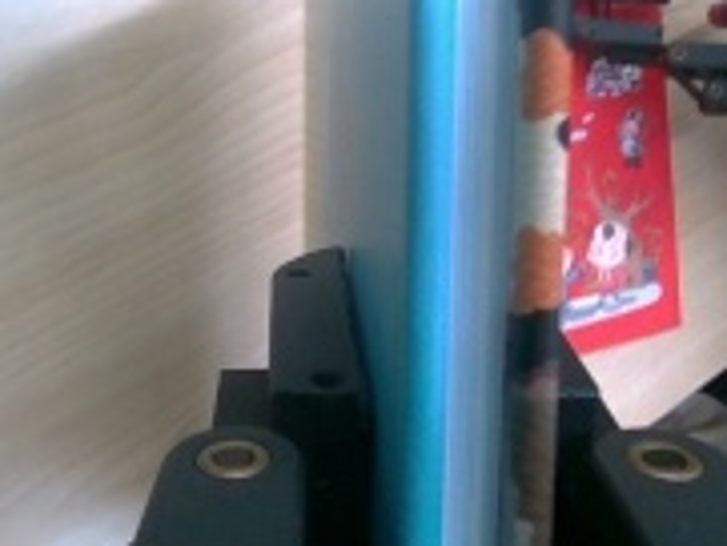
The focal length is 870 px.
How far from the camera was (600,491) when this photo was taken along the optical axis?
7.4 cm

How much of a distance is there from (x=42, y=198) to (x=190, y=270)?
0.061 m

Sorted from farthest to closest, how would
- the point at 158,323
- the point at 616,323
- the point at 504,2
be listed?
the point at 616,323, the point at 158,323, the point at 504,2

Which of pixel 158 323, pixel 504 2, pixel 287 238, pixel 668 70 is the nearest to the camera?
pixel 504 2

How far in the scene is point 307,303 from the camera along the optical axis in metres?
0.103

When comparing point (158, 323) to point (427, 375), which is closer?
point (427, 375)

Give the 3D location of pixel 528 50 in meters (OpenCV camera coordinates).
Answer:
(0.012, -0.016, 0.065)

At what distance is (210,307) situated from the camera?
1.110ft

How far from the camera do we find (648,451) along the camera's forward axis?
7.9 cm

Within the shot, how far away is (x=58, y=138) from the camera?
306mm

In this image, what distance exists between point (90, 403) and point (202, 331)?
0.051 metres

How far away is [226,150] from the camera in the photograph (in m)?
0.338

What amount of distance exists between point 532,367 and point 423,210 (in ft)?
0.048

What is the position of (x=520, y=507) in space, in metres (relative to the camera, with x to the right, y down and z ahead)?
(0.012, 0.018, 0.068)

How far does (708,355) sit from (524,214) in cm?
45.6

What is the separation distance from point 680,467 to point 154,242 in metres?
0.271

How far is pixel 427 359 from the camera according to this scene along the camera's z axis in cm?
6.8

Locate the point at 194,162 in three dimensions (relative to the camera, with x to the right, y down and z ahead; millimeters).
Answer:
(-65, -42, 332)

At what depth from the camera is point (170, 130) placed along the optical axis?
32.6cm

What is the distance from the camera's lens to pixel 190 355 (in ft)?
1.097

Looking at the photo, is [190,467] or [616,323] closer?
[190,467]

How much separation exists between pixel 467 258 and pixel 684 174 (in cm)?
43.1

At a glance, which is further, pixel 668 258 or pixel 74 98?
pixel 668 258
